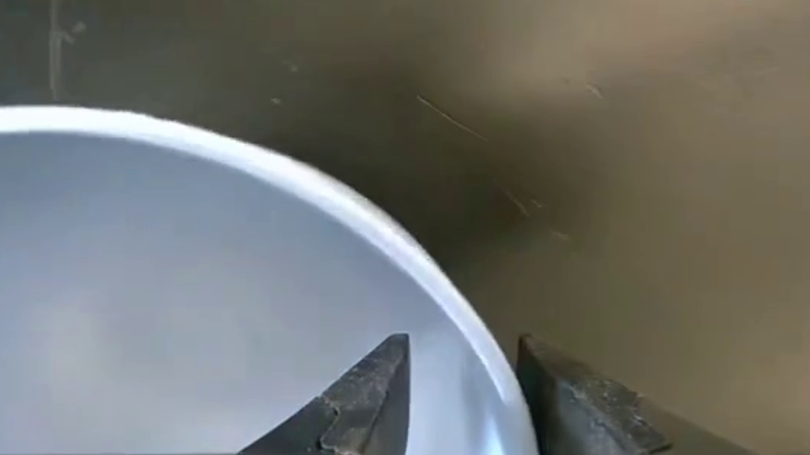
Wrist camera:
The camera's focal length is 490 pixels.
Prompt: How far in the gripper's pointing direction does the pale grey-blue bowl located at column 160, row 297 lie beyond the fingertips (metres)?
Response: approx. 0.022 metres

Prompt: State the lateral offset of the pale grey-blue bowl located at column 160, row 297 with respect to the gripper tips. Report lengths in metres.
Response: left 0.079 metres

